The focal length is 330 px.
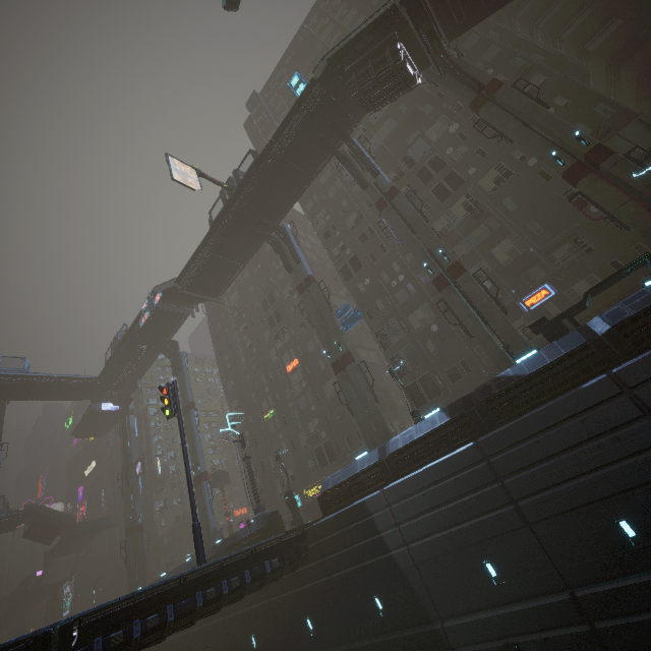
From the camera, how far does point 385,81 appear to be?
926 inches

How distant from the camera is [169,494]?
202 ft

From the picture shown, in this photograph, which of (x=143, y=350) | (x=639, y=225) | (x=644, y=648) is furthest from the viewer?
(x=143, y=350)

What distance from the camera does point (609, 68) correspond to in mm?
26578

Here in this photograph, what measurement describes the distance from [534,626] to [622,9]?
41403mm

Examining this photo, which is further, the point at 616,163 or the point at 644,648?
the point at 616,163

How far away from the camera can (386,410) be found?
3497cm

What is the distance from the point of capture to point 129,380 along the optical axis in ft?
166

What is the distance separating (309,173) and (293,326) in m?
18.1

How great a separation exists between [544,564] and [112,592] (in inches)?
3090

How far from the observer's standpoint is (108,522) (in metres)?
53.8

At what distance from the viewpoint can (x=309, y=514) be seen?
1387 inches

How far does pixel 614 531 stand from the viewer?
11.9 m

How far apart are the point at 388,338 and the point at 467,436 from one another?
50.2 ft

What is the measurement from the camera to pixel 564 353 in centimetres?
1409

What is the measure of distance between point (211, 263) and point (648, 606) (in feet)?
121

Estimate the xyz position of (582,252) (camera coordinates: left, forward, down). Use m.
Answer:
(-18.14, 22.98, -5.14)

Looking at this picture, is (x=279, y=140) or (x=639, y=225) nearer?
(x=639, y=225)

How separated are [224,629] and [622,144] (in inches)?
1735

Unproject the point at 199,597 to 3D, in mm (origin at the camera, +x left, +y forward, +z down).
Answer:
(5822, 15086, 12611)

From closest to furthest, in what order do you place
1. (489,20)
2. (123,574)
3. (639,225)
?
(639,225), (489,20), (123,574)

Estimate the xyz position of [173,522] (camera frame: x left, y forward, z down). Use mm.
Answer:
(27695, 59281, 35847)

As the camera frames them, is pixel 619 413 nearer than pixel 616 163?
Yes
